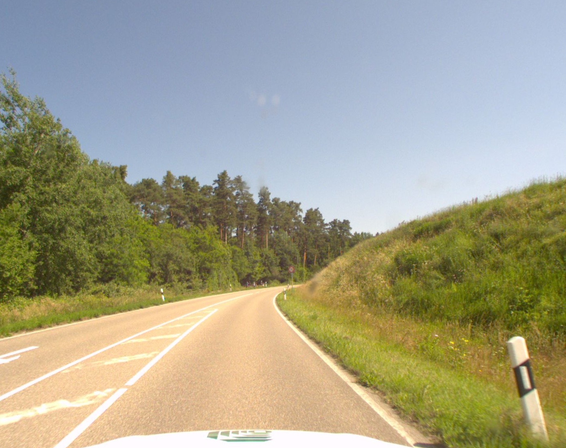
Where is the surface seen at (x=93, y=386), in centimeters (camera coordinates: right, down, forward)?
(-279, 233, 526)

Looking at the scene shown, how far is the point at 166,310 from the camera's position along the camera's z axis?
20.2 m

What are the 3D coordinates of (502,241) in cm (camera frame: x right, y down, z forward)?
(940, 89, 1875)

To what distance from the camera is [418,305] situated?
696 inches

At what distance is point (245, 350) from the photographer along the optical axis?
332 inches

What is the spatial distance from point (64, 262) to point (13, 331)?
562 inches

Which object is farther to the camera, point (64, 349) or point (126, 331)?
point (126, 331)

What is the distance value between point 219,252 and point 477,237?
1579 inches

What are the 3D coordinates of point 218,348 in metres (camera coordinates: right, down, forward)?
(-1.51, 2.81, 8.70)

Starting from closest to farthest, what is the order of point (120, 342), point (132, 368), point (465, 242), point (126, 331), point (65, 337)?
1. point (132, 368)
2. point (120, 342)
3. point (65, 337)
4. point (126, 331)
5. point (465, 242)

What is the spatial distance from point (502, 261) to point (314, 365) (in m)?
12.9

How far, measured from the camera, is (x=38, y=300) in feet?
72.1

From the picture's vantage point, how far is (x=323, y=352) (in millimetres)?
8388

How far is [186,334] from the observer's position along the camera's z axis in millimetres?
11040

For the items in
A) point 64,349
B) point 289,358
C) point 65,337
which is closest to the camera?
point 289,358

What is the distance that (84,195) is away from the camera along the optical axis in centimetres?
3069

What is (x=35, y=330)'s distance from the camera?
1158cm

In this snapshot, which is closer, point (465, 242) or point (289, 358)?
point (289, 358)

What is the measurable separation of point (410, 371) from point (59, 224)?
22.9 meters

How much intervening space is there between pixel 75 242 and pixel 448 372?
23251 mm

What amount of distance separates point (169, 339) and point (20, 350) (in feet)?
11.5

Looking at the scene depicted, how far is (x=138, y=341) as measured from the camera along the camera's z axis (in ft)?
31.5
